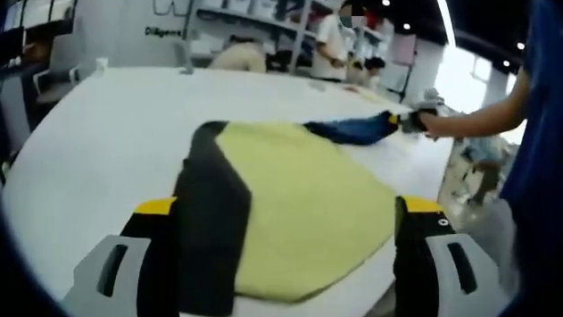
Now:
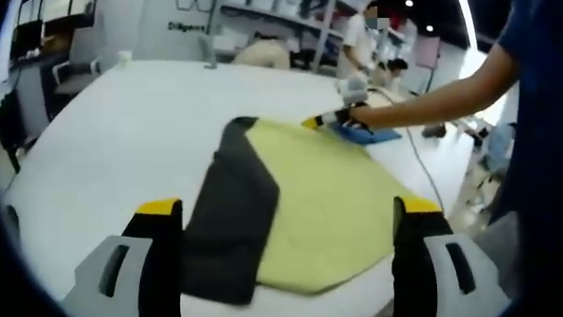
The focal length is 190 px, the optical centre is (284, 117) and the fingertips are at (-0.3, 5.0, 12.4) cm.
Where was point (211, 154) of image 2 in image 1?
[181, 161]
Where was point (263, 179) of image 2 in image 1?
[234, 184]
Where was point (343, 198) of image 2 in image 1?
[319, 200]
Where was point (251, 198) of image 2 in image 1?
[223, 204]
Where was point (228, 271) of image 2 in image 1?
[205, 282]
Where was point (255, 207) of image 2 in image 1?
[228, 213]
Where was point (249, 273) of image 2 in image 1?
[227, 283]
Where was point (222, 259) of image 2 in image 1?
[198, 269]
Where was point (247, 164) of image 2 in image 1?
[217, 170]
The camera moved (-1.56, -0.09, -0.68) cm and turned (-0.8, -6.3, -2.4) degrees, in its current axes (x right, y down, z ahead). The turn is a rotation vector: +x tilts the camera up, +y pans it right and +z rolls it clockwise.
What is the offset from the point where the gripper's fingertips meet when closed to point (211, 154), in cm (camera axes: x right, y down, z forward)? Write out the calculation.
In image 1: (181, 161)
Lens distortion: too large to triangulate
Depth by eye ≈ 32.9 cm
Right of the camera ≈ -13.6 cm
Down from the camera ≈ 7.0 cm
From the fingertips = (right, down, depth) - fingertips = (-13.6, 7.0, 32.9) - (-0.3, 5.0, 12.4) = (-13.3, 2.0, 20.5) cm
Would closing now pinch that exact spot? no
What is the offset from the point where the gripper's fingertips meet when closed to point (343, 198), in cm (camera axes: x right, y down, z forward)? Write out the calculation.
In image 1: (319, 200)
Lens distortion: small
Corrected for the turn = (319, 200) rotated by (0.8, 6.3, 2.4) degrees = (337, 201)
Parallax in x = 337 - 343 = -6 px, too small to triangulate
Depth by eye ≈ 29.7 cm
Right of the camera ≈ 10.2 cm
Down from the camera ≈ 14.1 cm
From the fingertips = (right, down, depth) - fingertips = (10.2, 14.1, 29.7) - (-0.3, 5.0, 12.4) = (10.5, 9.1, 17.3) cm
Would closing now pinch that exact spot? no
